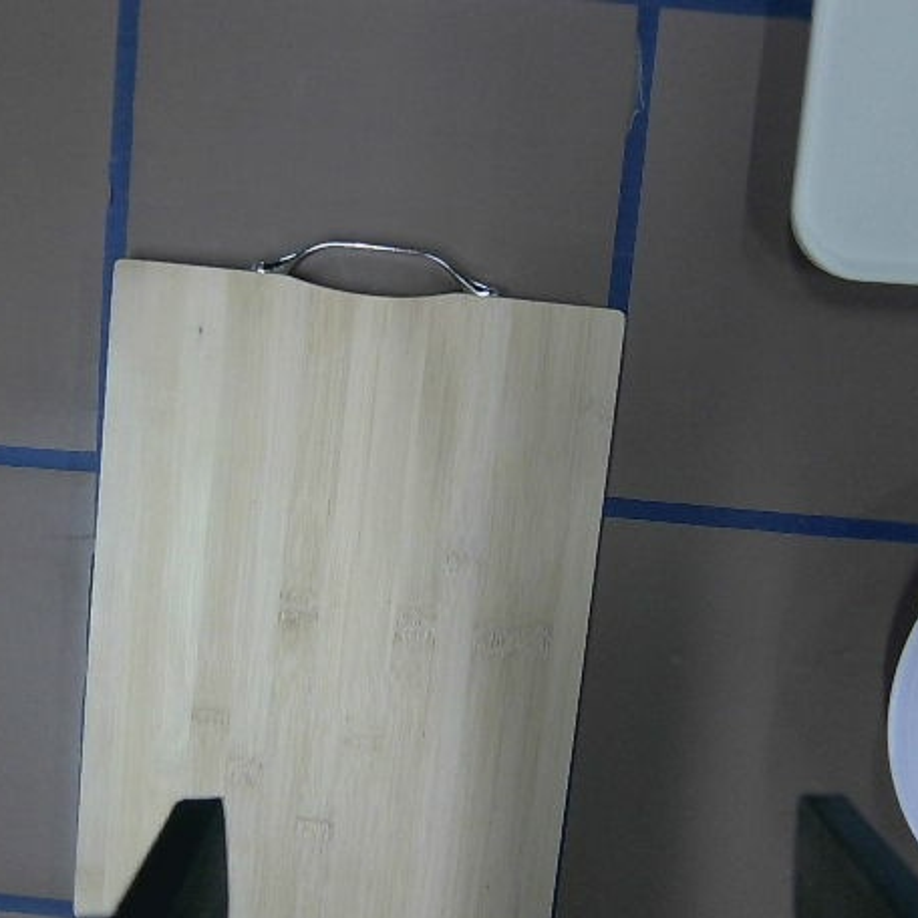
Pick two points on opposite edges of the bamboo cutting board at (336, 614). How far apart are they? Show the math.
Real span ≈ 24.4 cm
Edges: (93, 589), (583, 640)
Apparent span = √((583 - 93)² + (640 - 589)²) = 493 px
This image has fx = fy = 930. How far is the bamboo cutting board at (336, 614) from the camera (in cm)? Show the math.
Depth = focal length · real span / apparent span = 930 · 24.4 / 493 = 46.0 cm
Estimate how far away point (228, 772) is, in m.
0.469
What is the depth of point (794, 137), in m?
0.438
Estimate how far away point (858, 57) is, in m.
0.430
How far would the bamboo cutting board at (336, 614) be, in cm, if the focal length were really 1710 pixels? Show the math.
Depth = focal length · real span / apparent span = 1710 · 24.4 / 493 = 84.6 cm
